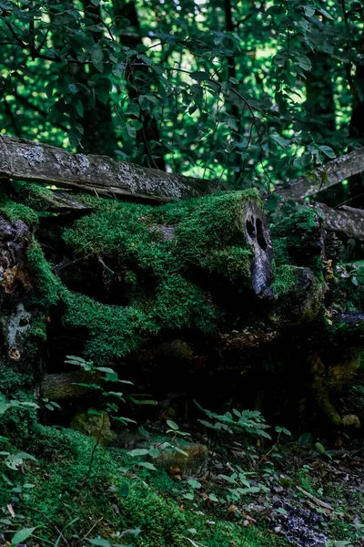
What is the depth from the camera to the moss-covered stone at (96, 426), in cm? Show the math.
Edges: (74, 416), (116, 437)
Physical size parallel to the image plane ~ 31.8 cm
Apparent size = sqrt((116 - 74)**2 + (437 - 416)**2) = 47 px
Focal length ~ 500 px
Depth = focal length * physical size / apparent size = 500 * 31.8 / 47 = 338.3 cm
